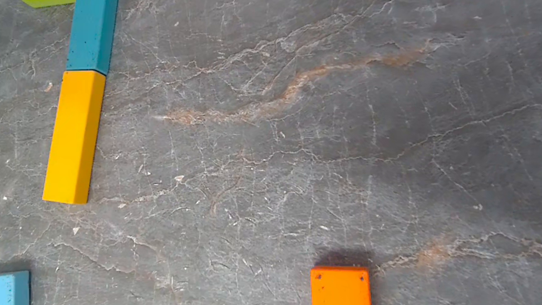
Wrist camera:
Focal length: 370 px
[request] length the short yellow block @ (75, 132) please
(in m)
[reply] 0.090 m
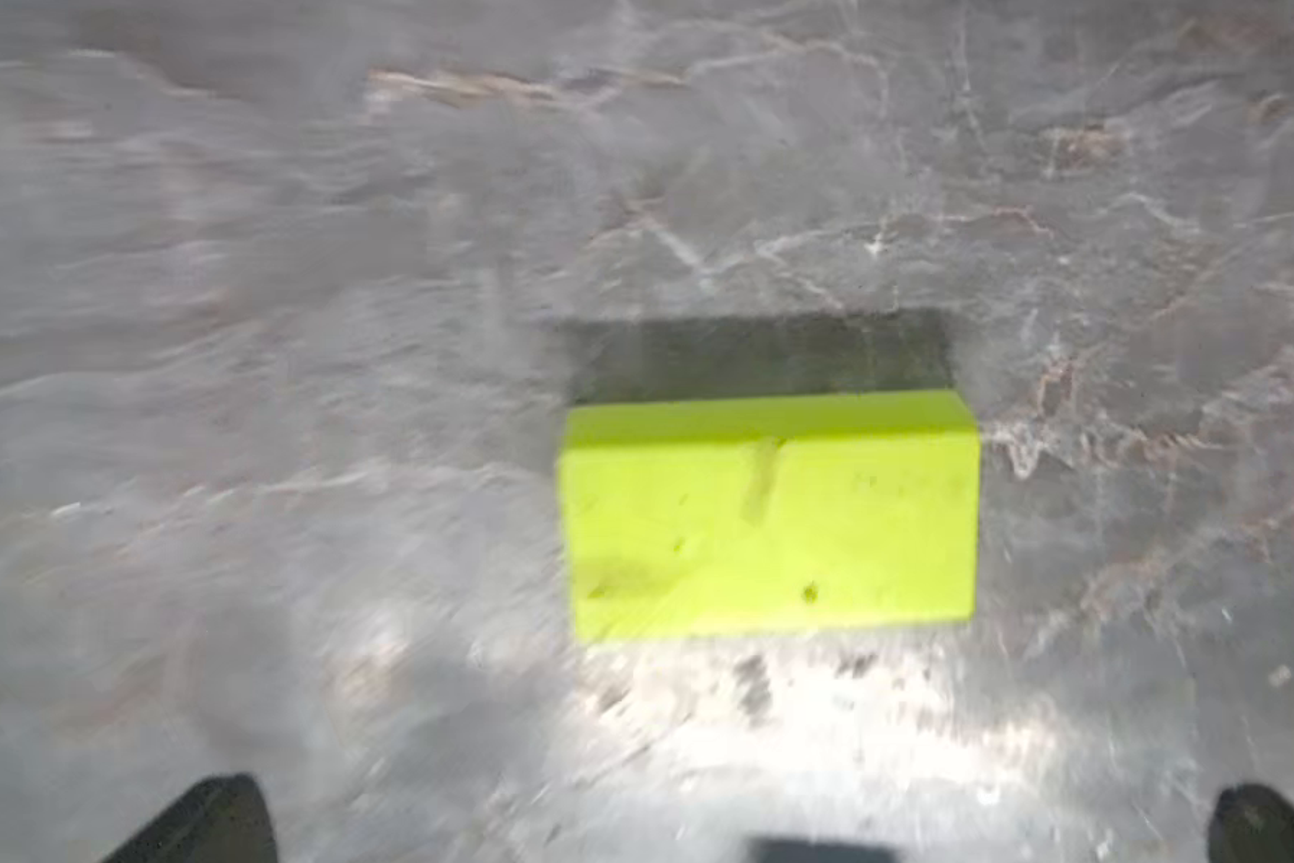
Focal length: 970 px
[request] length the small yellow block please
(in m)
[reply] 0.059 m
